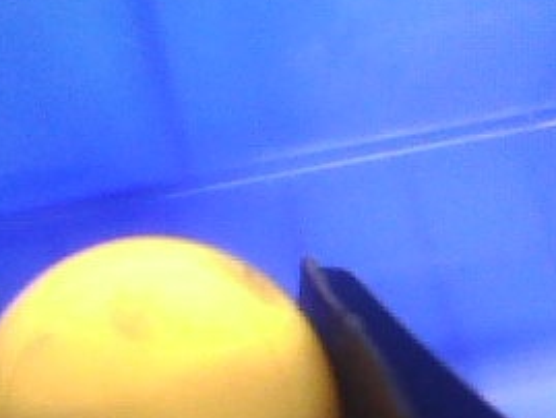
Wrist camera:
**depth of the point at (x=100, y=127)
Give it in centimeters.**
Roughly 16.6 centimeters.

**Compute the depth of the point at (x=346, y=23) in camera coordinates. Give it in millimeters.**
Roughly 152 millimeters.

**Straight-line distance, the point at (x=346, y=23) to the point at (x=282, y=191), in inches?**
Roughly 1.9 inches.

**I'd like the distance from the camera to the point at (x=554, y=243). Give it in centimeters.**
Roughly 19.1 centimeters.

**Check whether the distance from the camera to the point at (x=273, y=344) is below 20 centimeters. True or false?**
True.

